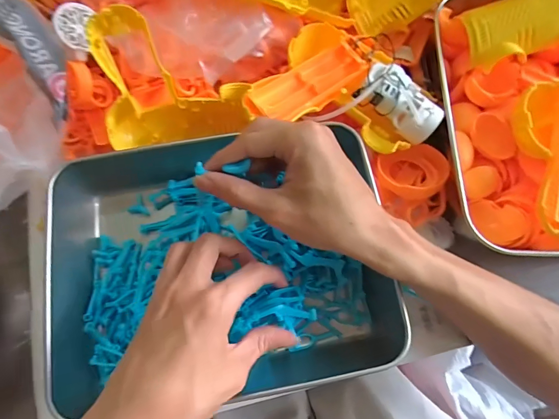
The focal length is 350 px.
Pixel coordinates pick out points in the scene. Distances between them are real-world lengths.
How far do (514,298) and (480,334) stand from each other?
0.128ft

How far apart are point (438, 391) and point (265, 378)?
423mm

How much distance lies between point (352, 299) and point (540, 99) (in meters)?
0.222

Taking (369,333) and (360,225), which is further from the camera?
(369,333)

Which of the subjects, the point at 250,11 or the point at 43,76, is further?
the point at 250,11

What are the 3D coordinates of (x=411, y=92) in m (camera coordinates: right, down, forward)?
(0.112, -0.100, 0.295)

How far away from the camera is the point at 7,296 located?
30.4cm

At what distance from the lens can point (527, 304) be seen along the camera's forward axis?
0.241 metres

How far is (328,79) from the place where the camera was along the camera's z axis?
297mm

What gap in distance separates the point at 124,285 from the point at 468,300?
0.262 meters

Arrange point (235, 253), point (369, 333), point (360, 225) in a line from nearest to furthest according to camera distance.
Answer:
1. point (360, 225)
2. point (235, 253)
3. point (369, 333)

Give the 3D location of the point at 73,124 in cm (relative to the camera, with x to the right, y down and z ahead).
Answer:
(-18.6, -7.7, 31.4)

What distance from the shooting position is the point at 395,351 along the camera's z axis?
0.812 feet

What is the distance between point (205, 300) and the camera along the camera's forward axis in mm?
204

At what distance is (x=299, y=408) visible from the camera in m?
0.342

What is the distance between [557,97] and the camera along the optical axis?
268 mm

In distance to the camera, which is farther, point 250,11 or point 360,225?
point 250,11

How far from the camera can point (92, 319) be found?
27.5 centimetres

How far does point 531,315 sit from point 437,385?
0.393m

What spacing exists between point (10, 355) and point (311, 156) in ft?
1.011

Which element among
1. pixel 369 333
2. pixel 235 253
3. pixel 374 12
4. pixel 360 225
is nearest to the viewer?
pixel 360 225

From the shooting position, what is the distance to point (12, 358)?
0.976 feet

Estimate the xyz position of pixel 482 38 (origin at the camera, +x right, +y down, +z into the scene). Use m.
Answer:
(0.169, -0.142, 0.288)
